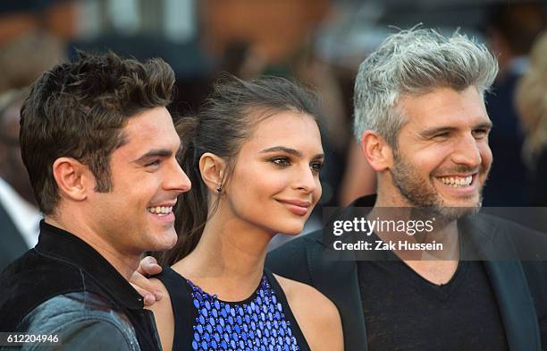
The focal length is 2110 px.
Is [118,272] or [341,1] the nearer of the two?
[118,272]

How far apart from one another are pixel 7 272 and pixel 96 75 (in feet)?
2.07

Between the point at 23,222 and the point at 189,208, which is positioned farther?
the point at 23,222

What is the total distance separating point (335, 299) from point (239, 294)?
1.33 ft

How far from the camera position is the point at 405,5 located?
21.9m

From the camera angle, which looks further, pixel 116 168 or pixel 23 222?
pixel 23 222

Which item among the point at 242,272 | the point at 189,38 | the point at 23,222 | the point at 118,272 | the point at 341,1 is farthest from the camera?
the point at 341,1

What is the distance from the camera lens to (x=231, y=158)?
661cm

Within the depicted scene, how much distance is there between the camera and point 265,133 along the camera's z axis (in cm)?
658

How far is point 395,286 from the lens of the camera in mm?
6898

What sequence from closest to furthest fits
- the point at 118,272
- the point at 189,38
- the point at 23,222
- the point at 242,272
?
the point at 118,272, the point at 242,272, the point at 23,222, the point at 189,38

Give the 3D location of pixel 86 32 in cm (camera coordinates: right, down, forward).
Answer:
(-187, -142, 2109)

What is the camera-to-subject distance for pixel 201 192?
689 cm

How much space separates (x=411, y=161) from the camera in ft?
23.2

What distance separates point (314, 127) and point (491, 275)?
0.81 m

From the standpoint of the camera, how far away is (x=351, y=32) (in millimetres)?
21078

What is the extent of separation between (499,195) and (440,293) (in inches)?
169

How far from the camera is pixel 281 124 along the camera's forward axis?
21.7ft

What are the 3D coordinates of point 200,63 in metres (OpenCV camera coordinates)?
(-0.54, -0.83, 15.63)

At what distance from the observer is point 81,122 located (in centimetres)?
557

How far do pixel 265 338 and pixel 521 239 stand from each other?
1.16 meters

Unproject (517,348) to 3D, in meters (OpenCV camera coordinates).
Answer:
(0.77, 0.55, 6.67)

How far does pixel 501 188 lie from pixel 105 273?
6.04 m
